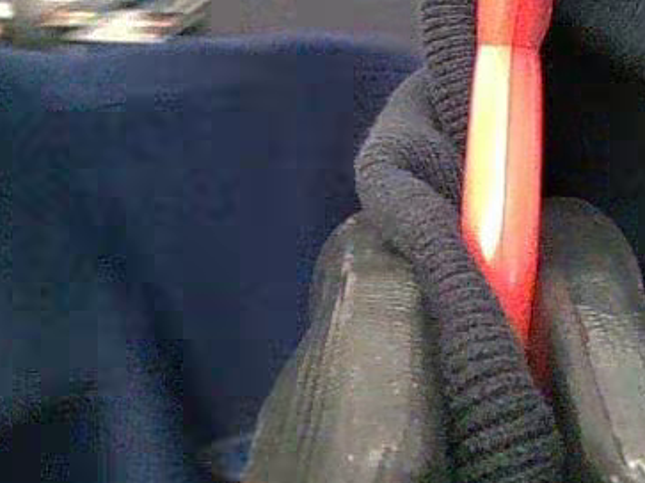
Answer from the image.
Judging by eye, pixel x=432, y=151 is 80 mm from the camera.
The range from the camera to pixel x=597, y=423 is 56 mm.
Taking depth into account, pixel x=352, y=267 and pixel x=432, y=151 are 18 mm apart.
